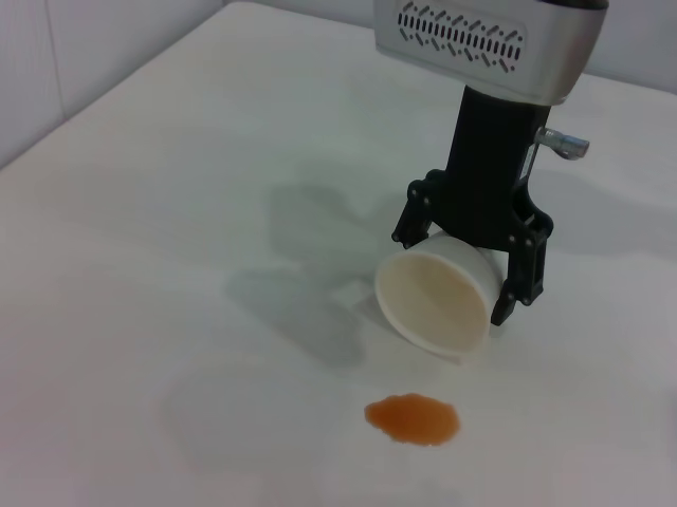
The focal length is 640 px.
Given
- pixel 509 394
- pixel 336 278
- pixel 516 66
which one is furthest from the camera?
pixel 336 278

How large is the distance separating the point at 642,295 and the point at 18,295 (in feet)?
1.405

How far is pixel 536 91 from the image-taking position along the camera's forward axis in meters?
0.290

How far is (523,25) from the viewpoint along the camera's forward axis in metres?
0.277

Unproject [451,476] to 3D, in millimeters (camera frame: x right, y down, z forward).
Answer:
(63, 116, 340)

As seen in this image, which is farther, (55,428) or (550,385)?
(550,385)

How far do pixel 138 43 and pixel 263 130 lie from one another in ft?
0.566

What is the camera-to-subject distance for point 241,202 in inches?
19.89

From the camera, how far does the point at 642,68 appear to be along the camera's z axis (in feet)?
2.520

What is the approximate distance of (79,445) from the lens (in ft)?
1.072

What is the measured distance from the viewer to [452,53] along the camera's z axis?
302mm

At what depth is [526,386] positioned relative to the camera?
39.5 cm

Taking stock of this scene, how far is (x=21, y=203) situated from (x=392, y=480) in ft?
1.071

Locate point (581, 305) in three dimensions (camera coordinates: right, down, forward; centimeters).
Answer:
(17.7, 3.5, 46.1)

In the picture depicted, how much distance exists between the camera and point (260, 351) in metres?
0.389

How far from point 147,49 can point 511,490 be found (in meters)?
0.555
